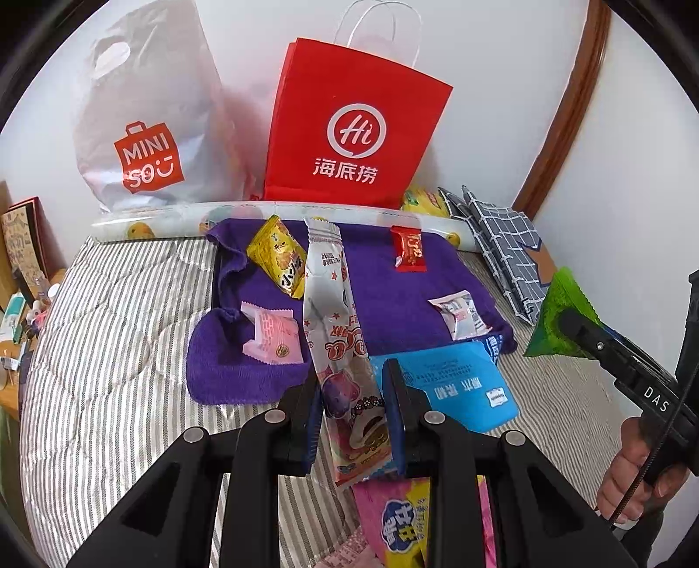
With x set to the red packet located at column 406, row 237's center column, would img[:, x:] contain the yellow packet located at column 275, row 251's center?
no
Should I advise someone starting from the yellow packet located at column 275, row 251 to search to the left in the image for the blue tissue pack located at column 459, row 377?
no
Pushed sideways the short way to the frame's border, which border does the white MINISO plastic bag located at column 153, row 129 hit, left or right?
left
